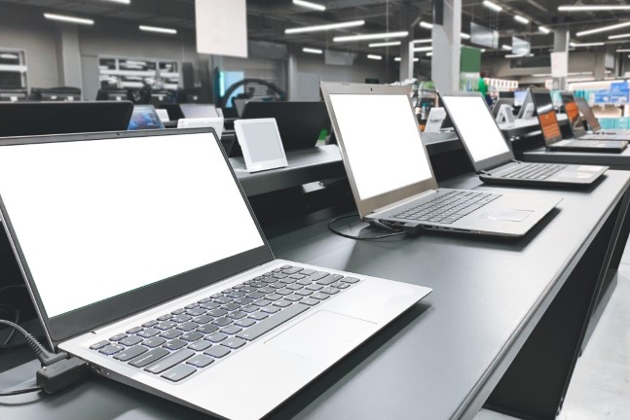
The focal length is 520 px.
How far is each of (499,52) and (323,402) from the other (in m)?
21.3

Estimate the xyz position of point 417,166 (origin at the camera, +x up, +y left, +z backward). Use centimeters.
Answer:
(11, -26, -132)

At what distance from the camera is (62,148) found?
61cm

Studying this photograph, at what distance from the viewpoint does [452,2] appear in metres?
5.66

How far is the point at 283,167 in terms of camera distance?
108cm

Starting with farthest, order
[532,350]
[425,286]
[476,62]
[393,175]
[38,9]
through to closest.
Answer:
[38,9]
[476,62]
[532,350]
[393,175]
[425,286]

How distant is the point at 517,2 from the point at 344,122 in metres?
11.7

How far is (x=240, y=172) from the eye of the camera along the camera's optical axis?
1016 mm

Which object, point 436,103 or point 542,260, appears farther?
point 436,103

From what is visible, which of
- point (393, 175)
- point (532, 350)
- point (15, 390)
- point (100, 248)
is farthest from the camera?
point (532, 350)

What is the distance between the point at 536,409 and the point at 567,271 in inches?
38.1

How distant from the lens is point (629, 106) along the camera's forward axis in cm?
642

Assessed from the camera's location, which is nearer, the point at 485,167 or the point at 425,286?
the point at 425,286

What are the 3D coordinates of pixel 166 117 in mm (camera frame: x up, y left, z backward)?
(648, 1037, -3598)

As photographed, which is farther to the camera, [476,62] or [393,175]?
[476,62]

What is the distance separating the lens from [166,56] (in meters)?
11.9

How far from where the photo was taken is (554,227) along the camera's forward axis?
110cm

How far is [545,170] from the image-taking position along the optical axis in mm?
1770

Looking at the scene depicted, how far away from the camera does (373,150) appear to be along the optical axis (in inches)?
44.9

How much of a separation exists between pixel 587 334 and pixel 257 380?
6.81 feet

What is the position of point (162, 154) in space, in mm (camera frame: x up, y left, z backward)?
(78, 213, -720)

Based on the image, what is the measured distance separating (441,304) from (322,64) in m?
16.3

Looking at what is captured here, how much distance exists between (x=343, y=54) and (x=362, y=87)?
53.4ft
